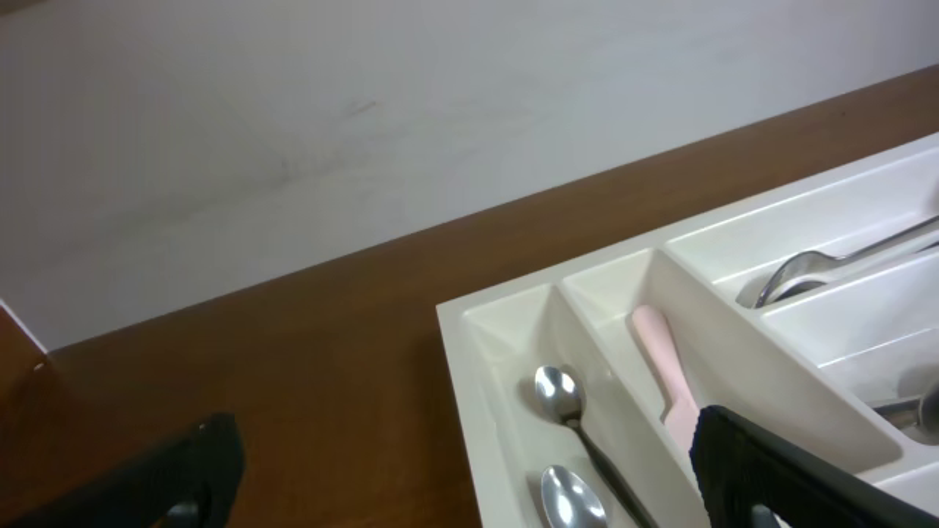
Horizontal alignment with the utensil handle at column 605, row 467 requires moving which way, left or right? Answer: Right
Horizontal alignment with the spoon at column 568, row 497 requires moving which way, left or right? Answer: Right
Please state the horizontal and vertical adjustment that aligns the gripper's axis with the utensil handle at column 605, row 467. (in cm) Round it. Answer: Right: 8 cm and down: 15 cm
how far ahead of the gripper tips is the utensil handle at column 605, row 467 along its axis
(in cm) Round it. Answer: ~12 cm
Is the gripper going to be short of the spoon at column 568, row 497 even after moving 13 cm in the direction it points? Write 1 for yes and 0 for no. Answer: 0
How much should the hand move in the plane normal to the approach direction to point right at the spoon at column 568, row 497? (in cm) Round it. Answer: Right: 5 cm and down: 14 cm
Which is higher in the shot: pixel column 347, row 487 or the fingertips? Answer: The fingertips
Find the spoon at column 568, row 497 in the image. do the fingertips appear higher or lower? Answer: Higher
